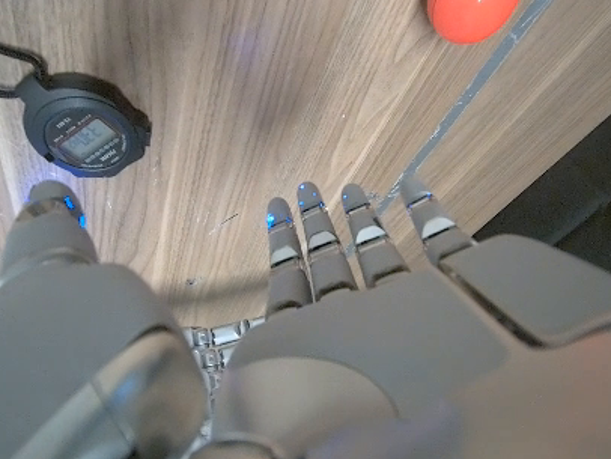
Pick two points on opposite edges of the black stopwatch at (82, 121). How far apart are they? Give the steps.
Physical span: about 6.1 cm
Edges: (82, 74), (82, 176)
Apparent span = 176 - 74 = 102 px
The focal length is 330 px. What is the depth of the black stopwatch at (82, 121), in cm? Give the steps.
Depth = focal length * physical span / apparent span = 330 * 6.1 / 102 = 19.7 cm
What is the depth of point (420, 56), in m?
0.262
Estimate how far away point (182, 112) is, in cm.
23.3
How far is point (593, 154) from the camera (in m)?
0.433
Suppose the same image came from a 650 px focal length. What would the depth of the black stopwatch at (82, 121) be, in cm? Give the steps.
Depth = focal length * physical span / apparent span = 650 * 6.1 / 102 = 38.9 cm
